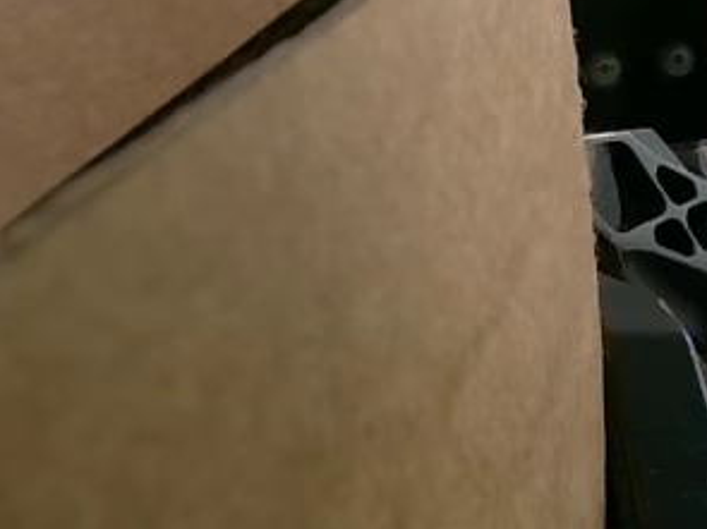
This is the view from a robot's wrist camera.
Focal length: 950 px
Point column 264, row 77 — depth? Roughly is fine.
5 cm
How long would a straight line from point column 288, row 137 to point column 322, row 290 be?
Options: 4 cm | 2 cm | 7 cm | 1 cm
1 cm
Could you estimate how far point column 288, row 137 is from the camera?
Options: 5 cm | 2 cm | 4 cm | 8 cm
5 cm
Could you tell me how far apart point column 562, row 96 and point column 600, row 393 really are?
Options: 2 cm | 4 cm
2 cm
